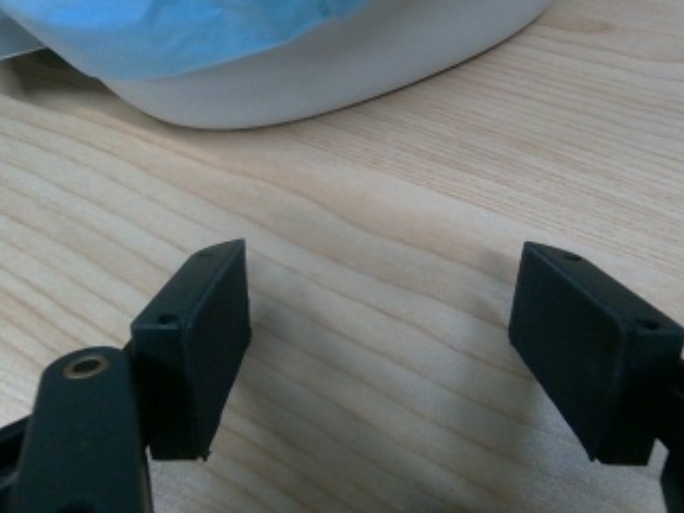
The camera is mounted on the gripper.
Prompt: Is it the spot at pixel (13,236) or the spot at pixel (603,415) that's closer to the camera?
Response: the spot at pixel (603,415)

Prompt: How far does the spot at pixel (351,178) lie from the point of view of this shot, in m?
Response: 0.130 metres

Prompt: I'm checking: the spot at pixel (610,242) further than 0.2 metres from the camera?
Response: nope

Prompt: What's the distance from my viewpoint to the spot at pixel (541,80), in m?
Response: 0.150 metres

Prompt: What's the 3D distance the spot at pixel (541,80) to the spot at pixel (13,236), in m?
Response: 0.162 metres

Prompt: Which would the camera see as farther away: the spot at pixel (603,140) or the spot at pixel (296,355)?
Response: the spot at pixel (603,140)

